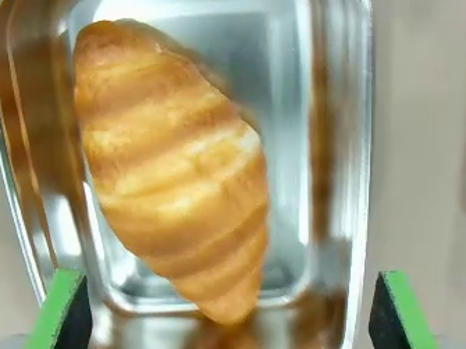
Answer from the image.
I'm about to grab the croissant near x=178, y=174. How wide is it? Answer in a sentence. The span of the croissant near x=178, y=174 from edge to edge is 0.067 m.
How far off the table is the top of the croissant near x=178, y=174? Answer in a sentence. The top of the croissant near x=178, y=174 is 0.048 m above the table.
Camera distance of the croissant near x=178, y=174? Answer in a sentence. The range from the camera to the croissant near x=178, y=174 is 0.179 m.
